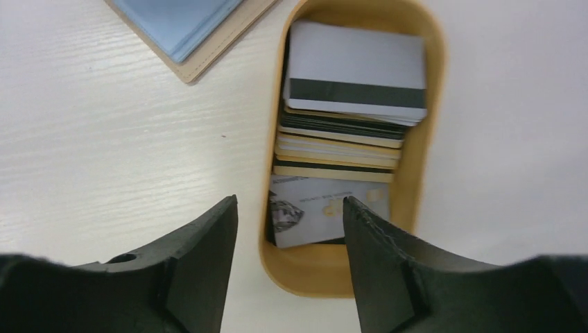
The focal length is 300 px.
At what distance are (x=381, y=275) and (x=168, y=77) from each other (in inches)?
7.17

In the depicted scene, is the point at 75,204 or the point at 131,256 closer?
the point at 131,256

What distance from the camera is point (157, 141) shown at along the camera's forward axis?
205mm

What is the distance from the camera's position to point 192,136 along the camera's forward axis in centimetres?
20.8

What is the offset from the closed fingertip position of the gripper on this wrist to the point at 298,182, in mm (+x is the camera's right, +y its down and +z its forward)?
(6, -7, 59)

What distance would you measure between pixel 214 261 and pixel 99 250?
0.516 feet

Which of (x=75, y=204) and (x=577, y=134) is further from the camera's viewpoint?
(x=577, y=134)

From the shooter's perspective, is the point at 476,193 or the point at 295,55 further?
the point at 476,193

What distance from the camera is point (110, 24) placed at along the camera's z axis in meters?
0.190

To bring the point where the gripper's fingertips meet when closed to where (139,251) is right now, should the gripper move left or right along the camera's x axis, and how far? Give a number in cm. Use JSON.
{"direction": "left", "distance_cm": 4.0}

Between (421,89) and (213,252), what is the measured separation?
0.518ft

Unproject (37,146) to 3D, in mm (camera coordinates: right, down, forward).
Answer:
(-169, -14, 196)

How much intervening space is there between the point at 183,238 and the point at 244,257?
5.66 inches

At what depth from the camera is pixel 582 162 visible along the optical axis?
0.837 feet

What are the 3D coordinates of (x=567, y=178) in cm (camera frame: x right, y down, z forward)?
(23.7, 0.9, 25.6)

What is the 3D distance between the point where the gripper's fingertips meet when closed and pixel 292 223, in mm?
67

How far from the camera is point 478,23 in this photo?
0.733 feet

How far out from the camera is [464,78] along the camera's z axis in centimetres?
22.9

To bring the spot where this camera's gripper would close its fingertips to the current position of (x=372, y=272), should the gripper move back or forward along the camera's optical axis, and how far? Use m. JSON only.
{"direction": "back", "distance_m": 0.055}

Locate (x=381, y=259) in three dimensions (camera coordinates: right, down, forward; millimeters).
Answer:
(25, 26, 85)

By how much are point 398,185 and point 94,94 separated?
0.214m

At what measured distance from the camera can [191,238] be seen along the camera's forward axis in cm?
9.0

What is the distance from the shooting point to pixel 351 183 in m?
0.214

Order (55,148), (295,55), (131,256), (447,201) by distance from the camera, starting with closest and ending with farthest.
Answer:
(131,256) → (295,55) → (55,148) → (447,201)

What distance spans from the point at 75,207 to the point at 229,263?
0.146 meters

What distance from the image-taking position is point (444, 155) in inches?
9.32

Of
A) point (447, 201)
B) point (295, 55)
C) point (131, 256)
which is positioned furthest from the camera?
point (447, 201)
